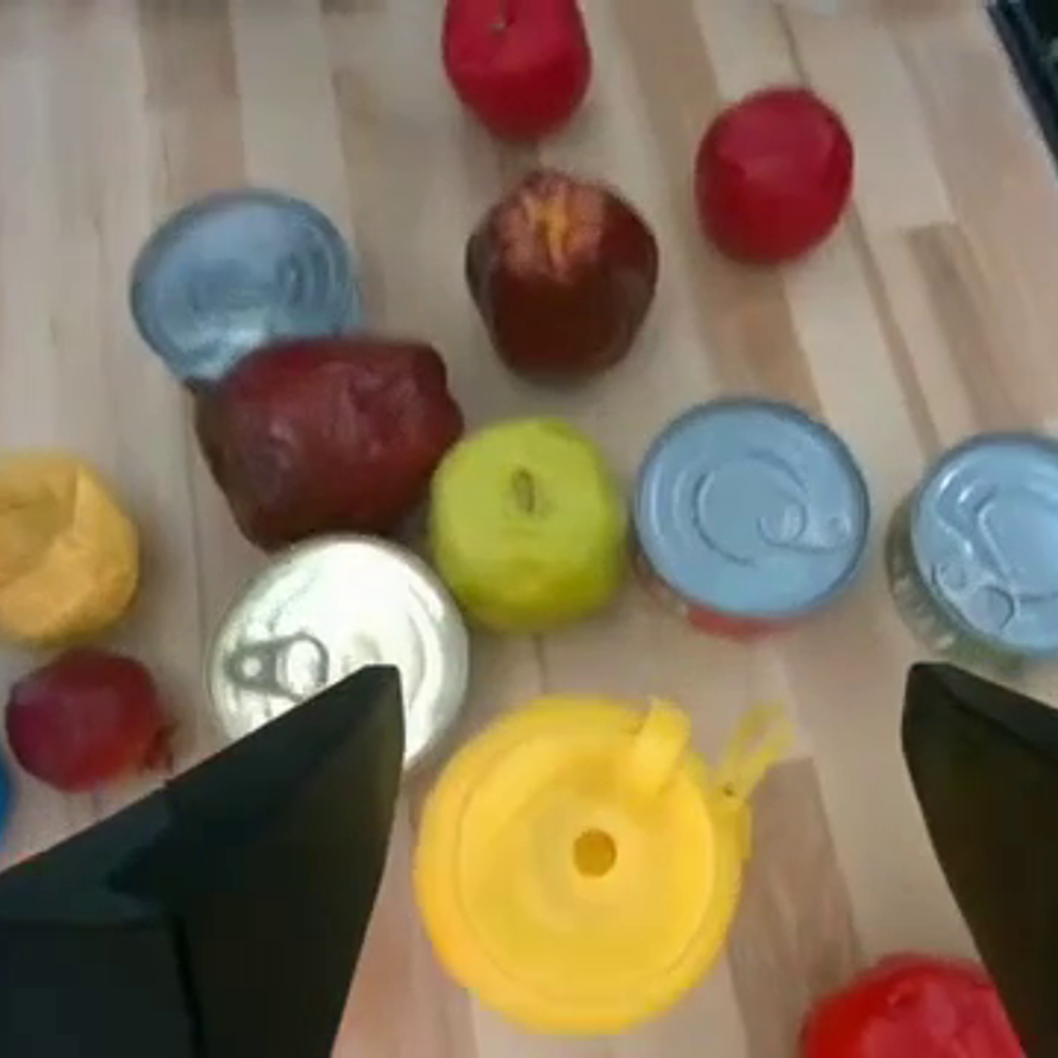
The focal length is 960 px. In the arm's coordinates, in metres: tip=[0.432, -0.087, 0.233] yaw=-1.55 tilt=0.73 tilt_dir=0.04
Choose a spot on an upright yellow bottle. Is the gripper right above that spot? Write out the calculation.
Upright yellow bottle: at (580, 862)
Where the gripper would land: (646, 779)
Offset right in the image ≈ -0.011 m
Offset up in the image ≈ -0.014 m
Image right, in the arm's axes = (cos(yaw), sin(yaw)) = (cos(-1.55), sin(-1.55)) = (0.021, -1.000)
Image up, in the arm's axes = (-sin(yaw), cos(yaw)) = (1.000, 0.021)
Move = offset right × image right + offset up × image up = -0.011 × (0.021, -1.000) + (-0.014) × (1.000, 0.021) = (-0.014, 0.011) m
Goal = tip + move = (0.432, -0.087) + (-0.014, 0.011) = (0.418, -0.076) m
Length of the move = √((-0.014)² + 0.011²) = 0.018 m
Lined up (within 0.02 m)? 0.018 < 0.02, so yes
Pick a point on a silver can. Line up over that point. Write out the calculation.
Silver can: at (333, 639)
Where the gripper would land: (646, 779)
Offset right in the image ≈ -0.098 m
Offset up in the image ≈ 0.066 m
Image right, in the arm's axes = (cos(yaw), sin(yaw)) = (cos(-1.55), sin(-1.55)) = (0.021, -1.000)
Image up, in the arm's axes = (-sin(yaw), cos(yaw)) = (1.000, 0.021)
Move = offset right × image right + offset up × image up = -0.098 × (0.021, -1.000) + 0.066 × (1.000, 0.021) = (0.064, 0.099) m
Goal = tip + move = (0.432, -0.087) + (0.064, 0.099) = (0.496, 0.012) m
Length of the move = √(0.064² + 0.099²) = 0.118 m
Lined up to begin with (within 0.02 m)? 0.118 ≥ 0.02, so no
